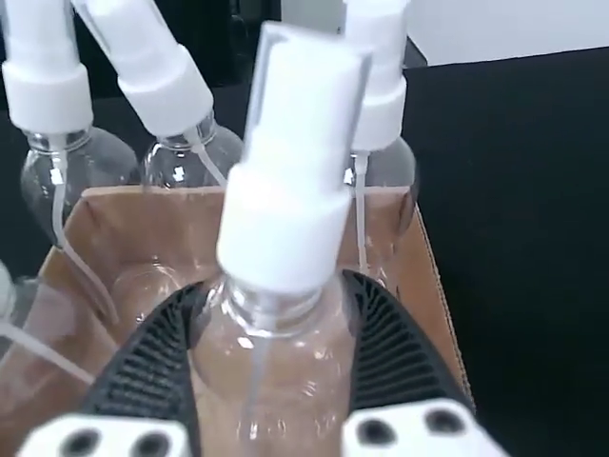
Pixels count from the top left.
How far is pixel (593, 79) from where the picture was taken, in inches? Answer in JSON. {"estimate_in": 12.4}
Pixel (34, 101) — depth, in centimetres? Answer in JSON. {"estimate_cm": 13.3}
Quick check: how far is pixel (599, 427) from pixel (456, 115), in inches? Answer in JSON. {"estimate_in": 7.8}
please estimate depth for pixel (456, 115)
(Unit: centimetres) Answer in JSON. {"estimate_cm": 29.6}
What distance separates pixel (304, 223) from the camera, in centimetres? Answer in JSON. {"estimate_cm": 7.6}
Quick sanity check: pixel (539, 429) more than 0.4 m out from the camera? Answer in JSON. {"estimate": false}
